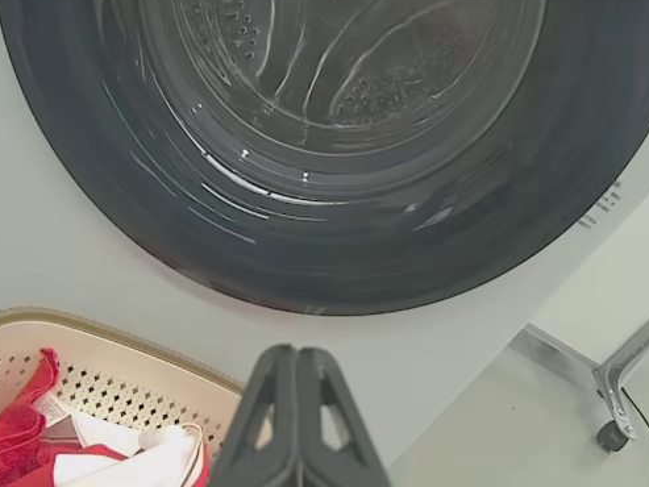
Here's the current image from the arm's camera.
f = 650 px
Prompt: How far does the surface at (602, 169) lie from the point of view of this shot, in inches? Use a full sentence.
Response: Seen from the camera, the surface at (602, 169) lies at a depth of 15.4 in.

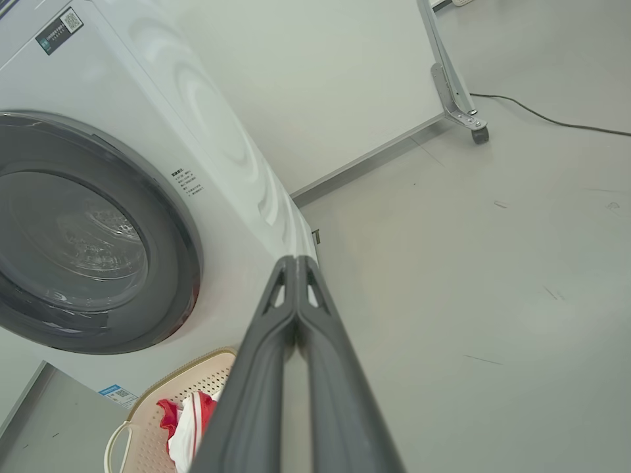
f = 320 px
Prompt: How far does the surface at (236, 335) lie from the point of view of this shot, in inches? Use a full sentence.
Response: Seen from the camera, the surface at (236, 335) lies at a depth of 26.1 in.

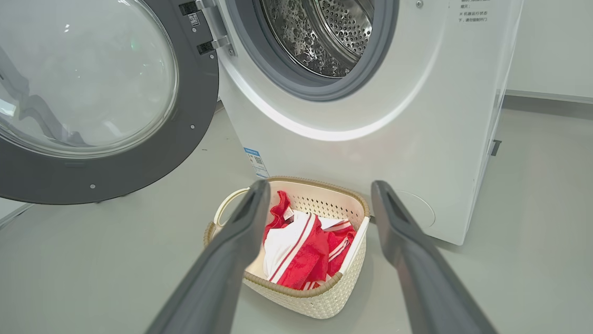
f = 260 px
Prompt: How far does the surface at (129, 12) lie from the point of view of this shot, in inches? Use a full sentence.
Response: Seen from the camera, the surface at (129, 12) lies at a depth of 15.6 in.

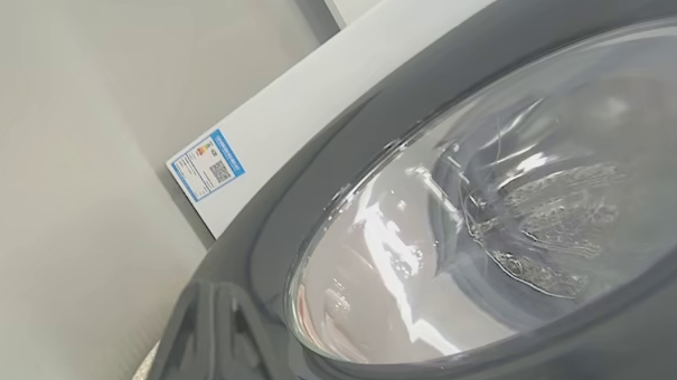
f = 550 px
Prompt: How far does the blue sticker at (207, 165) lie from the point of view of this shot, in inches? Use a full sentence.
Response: Seen from the camera, the blue sticker at (207, 165) lies at a depth of 25.8 in.

